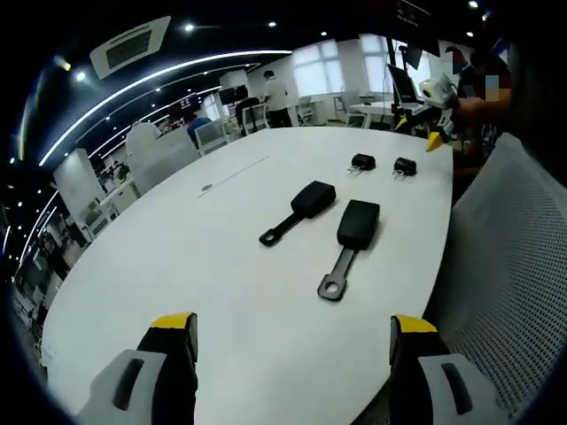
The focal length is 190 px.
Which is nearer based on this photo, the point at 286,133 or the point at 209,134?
the point at 286,133

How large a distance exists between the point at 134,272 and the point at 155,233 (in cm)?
12.7

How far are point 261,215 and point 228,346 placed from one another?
0.759ft

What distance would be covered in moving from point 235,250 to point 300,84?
5.064 meters

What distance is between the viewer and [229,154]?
2.448ft

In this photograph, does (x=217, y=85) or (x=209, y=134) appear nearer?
(x=209, y=134)

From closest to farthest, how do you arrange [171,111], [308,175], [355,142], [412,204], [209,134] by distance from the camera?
[412,204] < [308,175] < [355,142] < [209,134] < [171,111]

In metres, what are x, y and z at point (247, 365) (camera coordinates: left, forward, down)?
(0.047, 0.152, 0.146)

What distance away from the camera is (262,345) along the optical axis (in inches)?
6.62

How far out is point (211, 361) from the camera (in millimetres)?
157

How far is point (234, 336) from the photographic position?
0.180m

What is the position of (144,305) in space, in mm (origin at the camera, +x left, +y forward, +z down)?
(253, 226, 138)

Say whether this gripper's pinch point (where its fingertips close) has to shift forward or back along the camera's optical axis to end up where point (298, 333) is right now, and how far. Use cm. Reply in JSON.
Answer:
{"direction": "forward", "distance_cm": 5.8}

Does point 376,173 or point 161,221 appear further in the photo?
point 161,221

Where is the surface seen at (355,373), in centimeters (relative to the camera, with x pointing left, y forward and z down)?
(-5.9, 12.8, 13.8)

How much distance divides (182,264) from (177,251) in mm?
48

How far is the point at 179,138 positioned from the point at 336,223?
3.918 feet

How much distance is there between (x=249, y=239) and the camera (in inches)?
11.77

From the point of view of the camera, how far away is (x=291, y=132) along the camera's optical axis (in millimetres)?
807

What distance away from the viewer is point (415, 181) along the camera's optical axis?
327mm

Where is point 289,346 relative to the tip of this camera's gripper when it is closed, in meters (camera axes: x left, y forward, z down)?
(0.007, 0.048, 0.065)

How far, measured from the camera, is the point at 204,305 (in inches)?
8.55

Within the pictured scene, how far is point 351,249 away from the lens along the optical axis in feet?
0.773

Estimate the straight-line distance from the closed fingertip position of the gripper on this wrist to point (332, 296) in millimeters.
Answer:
91

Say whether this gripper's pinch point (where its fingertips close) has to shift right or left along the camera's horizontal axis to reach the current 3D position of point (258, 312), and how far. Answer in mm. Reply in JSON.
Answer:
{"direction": "left", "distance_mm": 43}

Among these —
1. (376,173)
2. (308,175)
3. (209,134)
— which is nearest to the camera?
(376,173)
